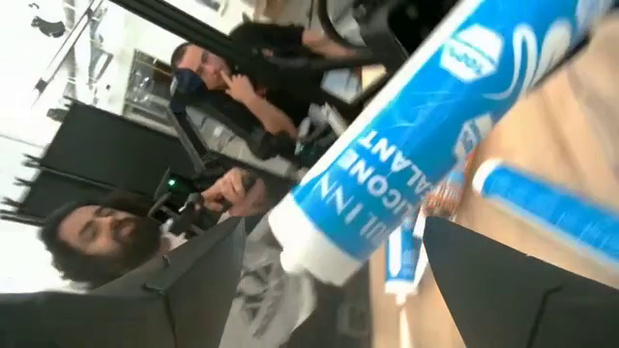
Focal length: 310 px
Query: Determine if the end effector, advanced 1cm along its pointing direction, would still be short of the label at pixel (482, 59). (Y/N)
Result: Y
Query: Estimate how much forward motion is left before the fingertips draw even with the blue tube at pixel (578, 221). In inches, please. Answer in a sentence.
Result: Depth-wise, along the approach, the blue tube at pixel (578, 221) lies in front of the fingers by 6.5in.
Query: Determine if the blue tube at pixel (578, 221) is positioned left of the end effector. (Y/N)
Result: N
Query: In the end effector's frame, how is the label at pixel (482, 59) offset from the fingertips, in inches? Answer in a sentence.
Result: In the end effector's own frame, reaching the label at pixel (482, 59) takes a move of 2.2in to the right, 2.2in up and 1.1in forward.
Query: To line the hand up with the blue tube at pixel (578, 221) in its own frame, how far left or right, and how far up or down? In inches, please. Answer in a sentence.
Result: The sideways and vertical offset from the gripper's axis to the blue tube at pixel (578, 221) is 9.7in to the right and 3.5in down.
